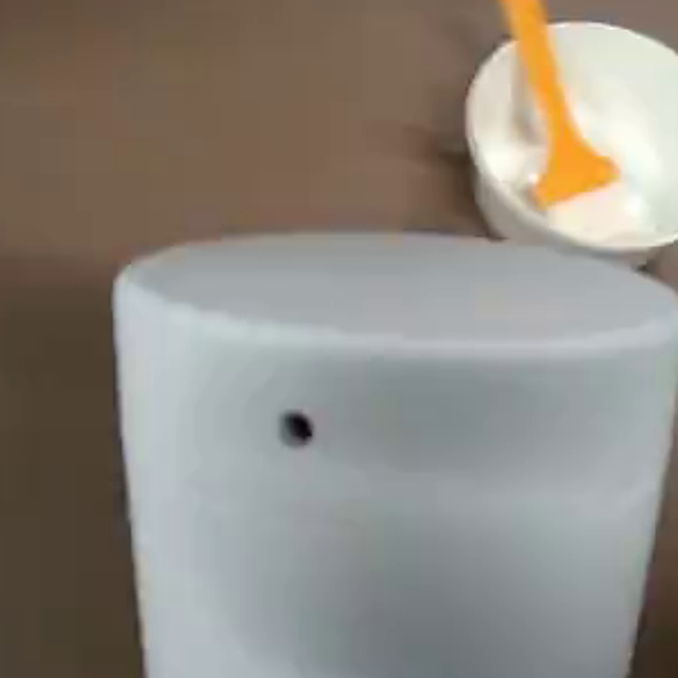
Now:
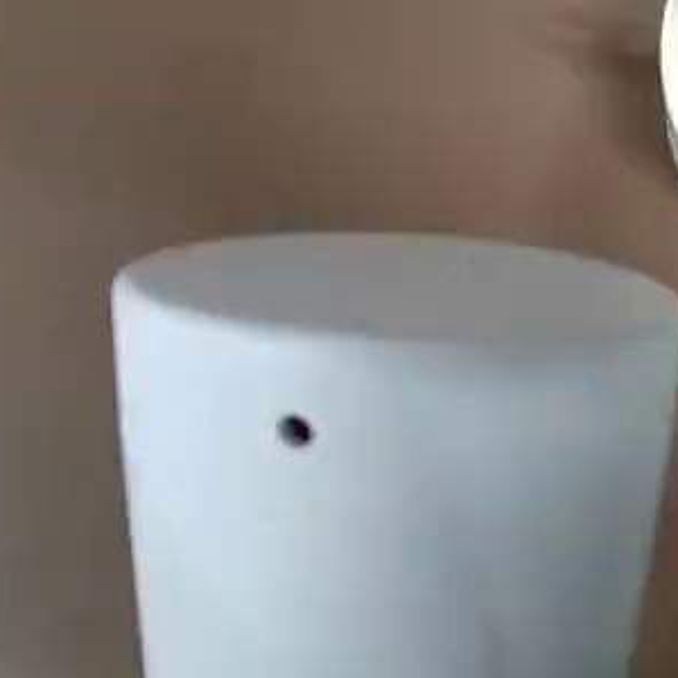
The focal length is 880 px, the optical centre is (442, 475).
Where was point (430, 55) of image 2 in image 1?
[300, 151]
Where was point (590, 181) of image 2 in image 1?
hidden
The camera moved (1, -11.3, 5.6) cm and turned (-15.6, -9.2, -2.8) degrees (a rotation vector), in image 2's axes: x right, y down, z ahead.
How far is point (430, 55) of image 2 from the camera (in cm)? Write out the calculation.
In image 1: (300, 151)
Lens distortion: small
Corrected for the turn = (300, 151) rotated by (15.6, 9.2, 2.8) degrees = (457, -158)
Shift in y = -158 − 55 = -213 px
Pixels from centre = -158 − 475 = -633 px
Depth = (focal length × move down − pixels from centre × move ahead) ÷ shift = (880 × (-11.3) − (-633) × 5.6) ÷ (-213) = (-9944 − (-3544.8)) ÷ (-213) = -6399.2 ÷ (-213) = 30.0 cm
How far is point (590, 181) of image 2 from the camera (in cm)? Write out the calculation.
In image 1: hidden, so can't triangulate
Estimated depth ≈ 29.7 cm
